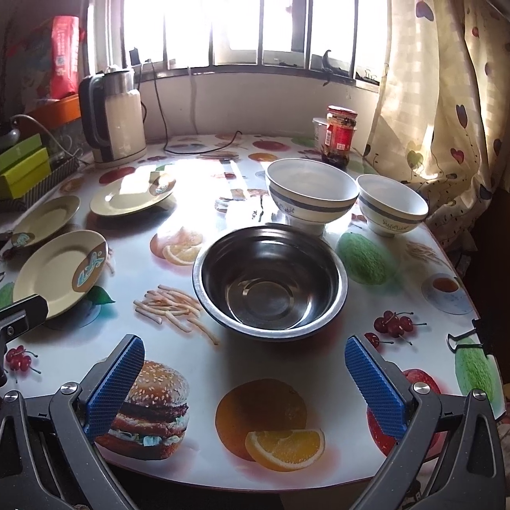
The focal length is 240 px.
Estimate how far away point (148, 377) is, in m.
0.16
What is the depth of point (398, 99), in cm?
41.9
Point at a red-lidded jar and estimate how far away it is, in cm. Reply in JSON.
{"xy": [341, 119], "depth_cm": 40.0}
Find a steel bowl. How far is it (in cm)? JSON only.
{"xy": [270, 282], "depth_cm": 23.1}
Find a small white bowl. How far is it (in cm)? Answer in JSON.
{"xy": [396, 211], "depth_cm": 23.7}
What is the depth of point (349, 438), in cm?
12.9
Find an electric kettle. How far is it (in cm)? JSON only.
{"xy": [110, 108], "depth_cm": 38.9}
